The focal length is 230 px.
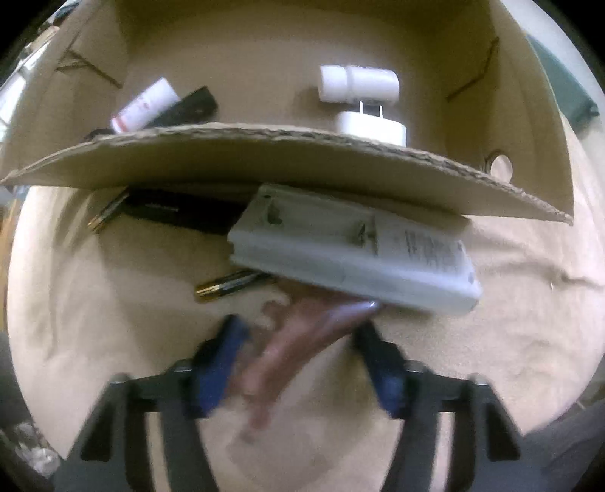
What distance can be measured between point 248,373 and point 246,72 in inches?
6.99

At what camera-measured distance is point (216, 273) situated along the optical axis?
0.104 m

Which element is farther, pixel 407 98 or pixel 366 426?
pixel 407 98

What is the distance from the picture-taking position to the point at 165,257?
10.4 cm

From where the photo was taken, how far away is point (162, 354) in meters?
0.094

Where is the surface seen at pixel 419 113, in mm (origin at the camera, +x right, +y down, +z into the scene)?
(80, -101, 117)

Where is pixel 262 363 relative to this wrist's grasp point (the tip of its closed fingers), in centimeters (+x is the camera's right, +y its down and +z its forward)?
(-1.8, 0.9, -3.2)

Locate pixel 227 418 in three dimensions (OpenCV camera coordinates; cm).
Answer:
(-3.6, 7.5, 9.0)

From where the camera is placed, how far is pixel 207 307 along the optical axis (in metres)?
0.101

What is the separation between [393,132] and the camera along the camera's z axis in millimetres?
99

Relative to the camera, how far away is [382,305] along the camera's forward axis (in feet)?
0.340

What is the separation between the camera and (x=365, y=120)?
102mm

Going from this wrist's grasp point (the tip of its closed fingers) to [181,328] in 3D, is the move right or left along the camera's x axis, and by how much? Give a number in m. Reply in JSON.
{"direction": "left", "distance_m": 0.058}

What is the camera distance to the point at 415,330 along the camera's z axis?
0.103 meters

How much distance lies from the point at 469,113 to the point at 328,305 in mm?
172

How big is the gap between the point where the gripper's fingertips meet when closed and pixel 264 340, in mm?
35

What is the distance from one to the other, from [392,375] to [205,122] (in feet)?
0.517

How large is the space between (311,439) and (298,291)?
2.95 inches

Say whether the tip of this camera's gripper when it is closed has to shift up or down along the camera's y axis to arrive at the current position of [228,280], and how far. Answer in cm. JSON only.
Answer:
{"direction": "up", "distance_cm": 2.9}

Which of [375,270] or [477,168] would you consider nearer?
[375,270]

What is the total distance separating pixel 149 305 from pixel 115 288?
0.027 metres

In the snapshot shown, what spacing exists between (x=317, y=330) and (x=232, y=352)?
0.038 meters

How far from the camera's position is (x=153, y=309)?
0.323ft

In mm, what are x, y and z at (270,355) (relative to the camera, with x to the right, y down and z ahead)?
(-14, 42, 98)
